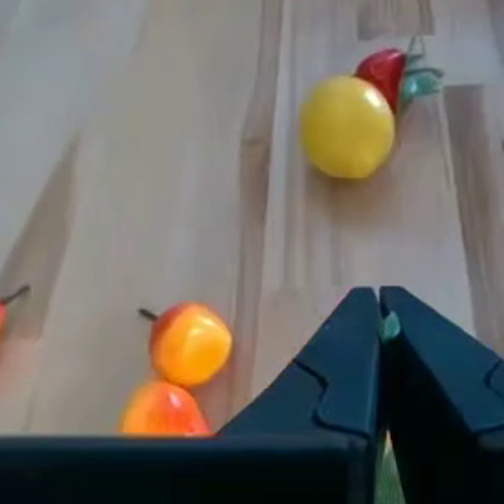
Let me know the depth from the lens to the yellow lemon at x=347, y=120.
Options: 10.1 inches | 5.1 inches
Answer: 10.1 inches
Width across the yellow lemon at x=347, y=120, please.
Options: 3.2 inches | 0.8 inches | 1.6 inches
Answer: 1.6 inches
